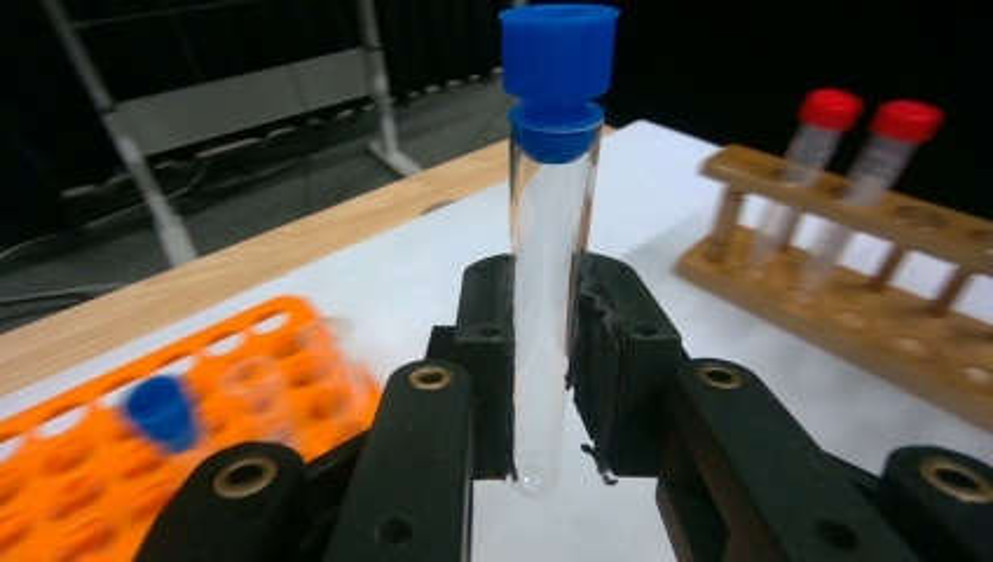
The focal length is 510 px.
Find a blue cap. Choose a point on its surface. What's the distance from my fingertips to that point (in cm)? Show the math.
Where the fingertips would meet: pixel (539, 315), depth ~ 11.4 cm
Blue cap: pixel (160, 415), depth ~ 13.4 cm
Forward = object depth - fingertip depth = 13.4 - 11.4 = 2.0 cm
Right of the fingertips ~ -9.9 cm
Down from the fingertips ~ 2.8 cm
Total distance = sqrt(forward**2 + right**2 + down**2) = sqrt(2.0**2 + (-9.9)**2 + 2.8**2) = 10.5 cm
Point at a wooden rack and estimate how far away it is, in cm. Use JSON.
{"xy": [921, 345], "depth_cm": 27.4}
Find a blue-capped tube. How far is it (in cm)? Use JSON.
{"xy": [556, 36], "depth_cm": 5.7}
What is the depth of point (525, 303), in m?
0.081
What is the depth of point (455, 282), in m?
0.350
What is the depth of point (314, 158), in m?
1.897
